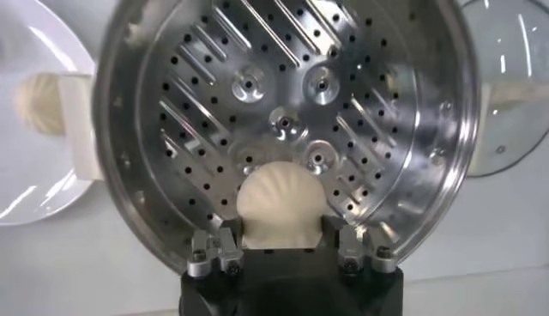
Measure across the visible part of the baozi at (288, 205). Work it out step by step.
True span ≈ 7.6 cm
Edges: (237, 205), (327, 205)
Apparent span = 327 - 237 = 90 px
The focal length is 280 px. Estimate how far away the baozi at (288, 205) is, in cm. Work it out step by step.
Depth = focal length × true span / apparent span = 280 × 7.6 / 90 = 23.6 cm
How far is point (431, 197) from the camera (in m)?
0.257
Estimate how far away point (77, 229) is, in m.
0.429
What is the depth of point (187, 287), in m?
0.143
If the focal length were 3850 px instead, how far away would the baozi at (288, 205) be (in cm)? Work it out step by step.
Depth = focal length × true span / apparent span = 3850 × 7.6 / 90 = 325.1 cm
